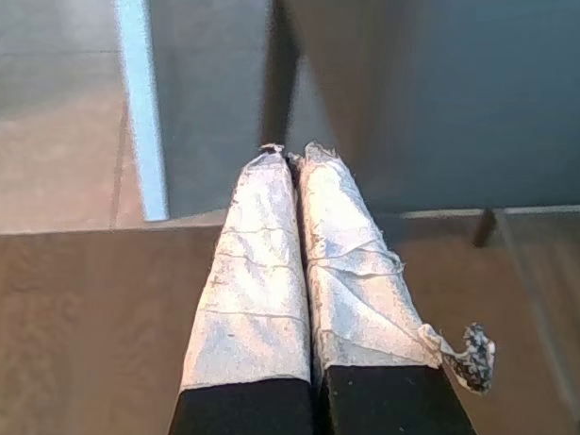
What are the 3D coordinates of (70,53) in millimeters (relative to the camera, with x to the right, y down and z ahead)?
(-534, -400, 1443)

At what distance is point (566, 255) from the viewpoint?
3.649ft

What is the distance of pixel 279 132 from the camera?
84.9cm

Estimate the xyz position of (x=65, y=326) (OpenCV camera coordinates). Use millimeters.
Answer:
(-347, 169, 924)

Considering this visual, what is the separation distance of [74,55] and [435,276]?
38.88 inches

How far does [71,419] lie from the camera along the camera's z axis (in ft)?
2.71

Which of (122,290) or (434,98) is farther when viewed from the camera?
(122,290)

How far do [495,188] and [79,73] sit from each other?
1.21m

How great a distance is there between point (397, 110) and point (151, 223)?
803mm

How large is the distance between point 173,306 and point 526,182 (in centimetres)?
67.7

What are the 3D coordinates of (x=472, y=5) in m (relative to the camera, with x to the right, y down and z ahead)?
(0.088, -0.103, 0.303)

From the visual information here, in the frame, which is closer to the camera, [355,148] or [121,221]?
[355,148]

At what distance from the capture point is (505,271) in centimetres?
107.9

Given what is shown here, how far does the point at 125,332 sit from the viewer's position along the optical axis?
92.6 centimetres

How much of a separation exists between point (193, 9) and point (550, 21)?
4.683 feet

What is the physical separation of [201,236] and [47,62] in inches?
26.61

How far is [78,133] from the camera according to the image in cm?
124.4

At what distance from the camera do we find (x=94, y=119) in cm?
128.3

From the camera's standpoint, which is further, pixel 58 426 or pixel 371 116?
pixel 58 426

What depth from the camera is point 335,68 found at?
1.457ft

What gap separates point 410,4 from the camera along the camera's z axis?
30.1 centimetres
